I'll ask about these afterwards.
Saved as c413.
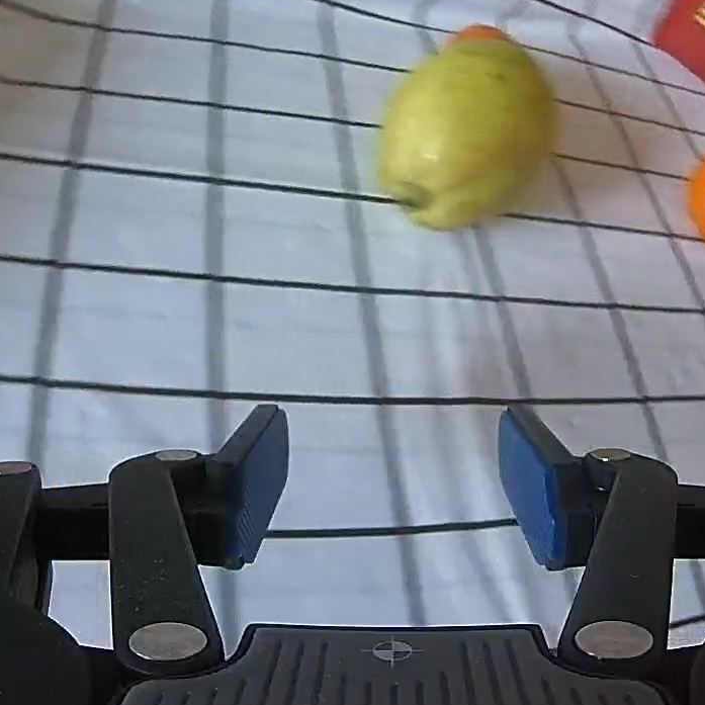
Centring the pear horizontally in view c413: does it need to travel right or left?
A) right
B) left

B

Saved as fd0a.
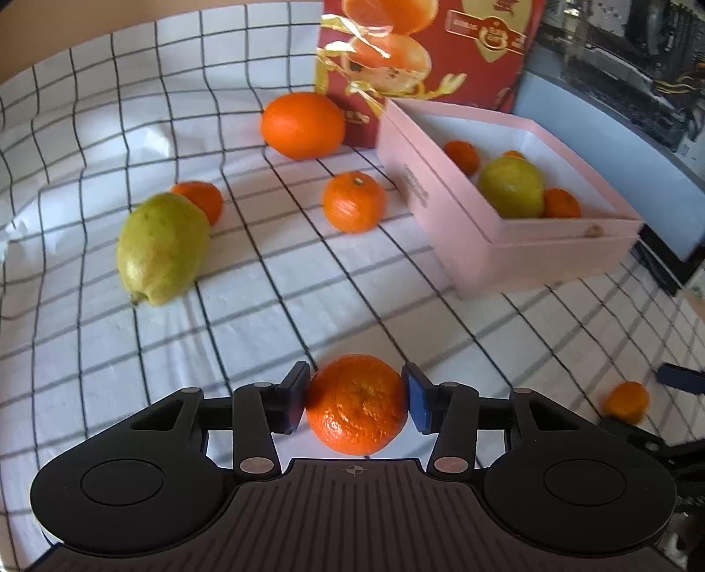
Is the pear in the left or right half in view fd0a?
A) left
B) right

A

